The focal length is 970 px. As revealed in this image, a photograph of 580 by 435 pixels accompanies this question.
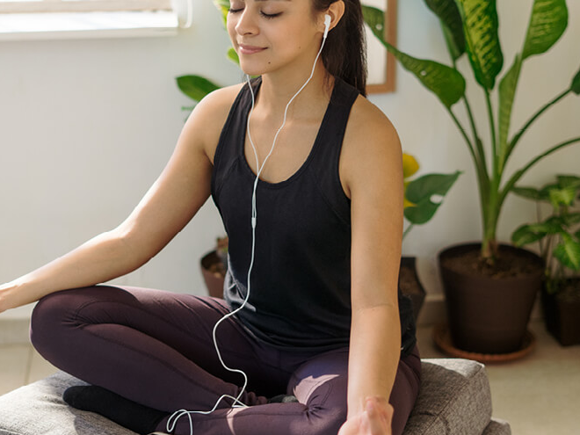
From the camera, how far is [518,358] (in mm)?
2707

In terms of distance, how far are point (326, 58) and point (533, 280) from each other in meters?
1.14

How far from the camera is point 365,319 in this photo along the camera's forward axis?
5.15 feet

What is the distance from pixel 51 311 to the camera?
1.70 m

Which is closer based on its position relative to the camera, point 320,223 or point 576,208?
point 320,223

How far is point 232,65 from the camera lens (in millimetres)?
2641

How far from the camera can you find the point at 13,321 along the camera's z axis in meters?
2.80

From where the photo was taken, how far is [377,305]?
158 centimetres

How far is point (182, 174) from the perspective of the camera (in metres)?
1.83

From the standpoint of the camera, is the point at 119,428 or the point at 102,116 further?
the point at 102,116

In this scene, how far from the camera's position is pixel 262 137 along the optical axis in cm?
176

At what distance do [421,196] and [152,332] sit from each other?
3.18ft

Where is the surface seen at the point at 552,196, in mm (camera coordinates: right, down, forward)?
(707, -57, 2654)

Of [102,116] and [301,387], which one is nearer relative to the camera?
[301,387]

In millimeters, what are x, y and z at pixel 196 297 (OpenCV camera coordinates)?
(-183, 156, 1898)

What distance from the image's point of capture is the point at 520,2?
105 inches

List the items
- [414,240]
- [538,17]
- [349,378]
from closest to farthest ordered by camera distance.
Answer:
1. [349,378]
2. [538,17]
3. [414,240]

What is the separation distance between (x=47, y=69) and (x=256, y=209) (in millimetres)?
1114

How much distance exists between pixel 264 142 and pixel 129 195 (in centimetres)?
105

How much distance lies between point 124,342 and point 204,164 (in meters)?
0.38

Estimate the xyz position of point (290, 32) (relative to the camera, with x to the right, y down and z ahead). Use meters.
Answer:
(0.00, -0.31, 1.61)

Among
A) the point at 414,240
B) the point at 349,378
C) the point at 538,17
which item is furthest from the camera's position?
the point at 414,240

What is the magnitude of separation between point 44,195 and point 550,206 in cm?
145
